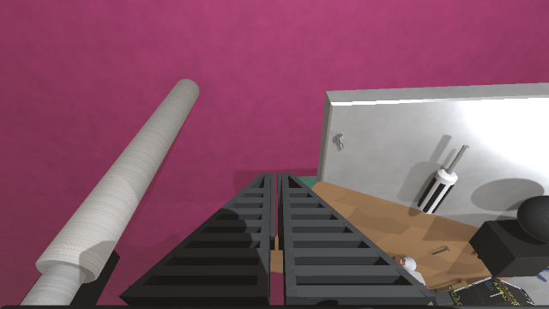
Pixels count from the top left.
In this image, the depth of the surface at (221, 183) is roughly 128 centimetres.
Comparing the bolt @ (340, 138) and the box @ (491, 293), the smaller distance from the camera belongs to the bolt.
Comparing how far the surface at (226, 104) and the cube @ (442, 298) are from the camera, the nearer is the cube @ (442, 298).
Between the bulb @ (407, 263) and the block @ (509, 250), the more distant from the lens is the bulb.
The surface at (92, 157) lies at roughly 116 centimetres from the camera.
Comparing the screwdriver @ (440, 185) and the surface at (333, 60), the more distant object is the surface at (333, 60).
